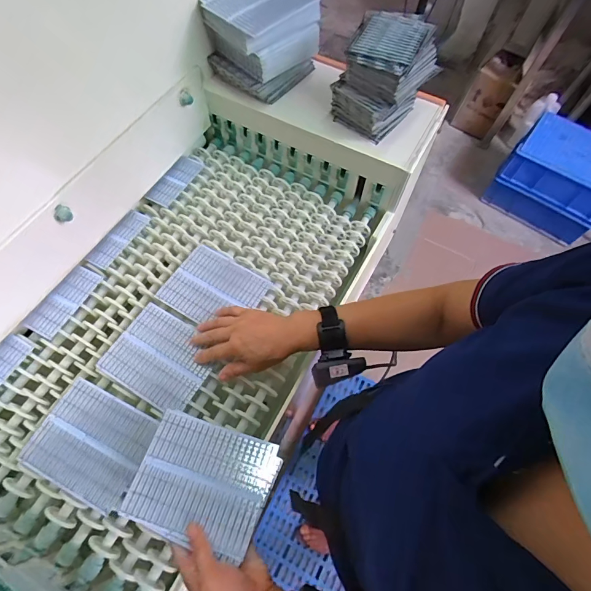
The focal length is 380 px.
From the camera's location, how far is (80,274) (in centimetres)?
60.7

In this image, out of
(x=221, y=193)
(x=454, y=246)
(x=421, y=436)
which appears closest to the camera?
(x=421, y=436)

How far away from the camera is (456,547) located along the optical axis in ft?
0.733

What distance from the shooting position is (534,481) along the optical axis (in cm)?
20.3

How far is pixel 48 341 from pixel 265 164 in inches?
19.53

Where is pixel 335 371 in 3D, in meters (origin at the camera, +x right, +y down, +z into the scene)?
(0.053, 0.100, 0.492)

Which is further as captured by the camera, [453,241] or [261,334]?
[453,241]

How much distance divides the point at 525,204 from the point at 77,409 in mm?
1916

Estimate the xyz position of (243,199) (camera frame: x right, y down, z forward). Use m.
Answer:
(-0.097, -0.180, 0.702)

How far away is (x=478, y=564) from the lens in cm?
20.9

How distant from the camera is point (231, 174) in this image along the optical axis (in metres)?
0.725

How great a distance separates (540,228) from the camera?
1.767 m

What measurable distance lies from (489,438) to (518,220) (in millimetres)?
1901

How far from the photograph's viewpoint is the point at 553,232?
174.7cm

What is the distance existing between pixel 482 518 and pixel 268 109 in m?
0.647

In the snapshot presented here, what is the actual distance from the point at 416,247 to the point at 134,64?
4.378ft

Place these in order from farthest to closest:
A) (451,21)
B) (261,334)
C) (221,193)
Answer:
(451,21) → (221,193) → (261,334)

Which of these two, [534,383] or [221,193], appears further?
[221,193]

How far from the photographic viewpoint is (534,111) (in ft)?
6.213

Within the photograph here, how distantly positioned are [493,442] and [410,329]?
25.4cm

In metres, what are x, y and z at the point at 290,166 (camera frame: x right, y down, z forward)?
(-0.010, -0.252, 0.737)

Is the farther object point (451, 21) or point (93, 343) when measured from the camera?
point (451, 21)

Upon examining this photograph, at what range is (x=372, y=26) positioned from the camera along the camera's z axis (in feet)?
1.833
